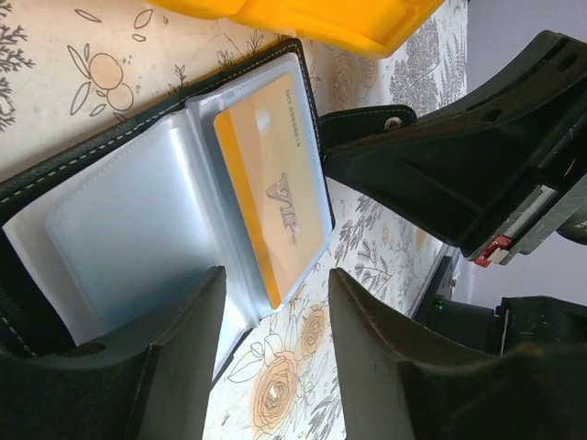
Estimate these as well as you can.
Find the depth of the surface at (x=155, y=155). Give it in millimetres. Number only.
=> 117
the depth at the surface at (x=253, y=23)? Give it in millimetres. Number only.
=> 115
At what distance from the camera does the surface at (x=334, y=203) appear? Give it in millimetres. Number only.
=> 237
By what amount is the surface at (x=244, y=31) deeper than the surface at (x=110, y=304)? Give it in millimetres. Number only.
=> 47
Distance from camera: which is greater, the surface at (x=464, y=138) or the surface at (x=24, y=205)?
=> surface at (x=464, y=138)
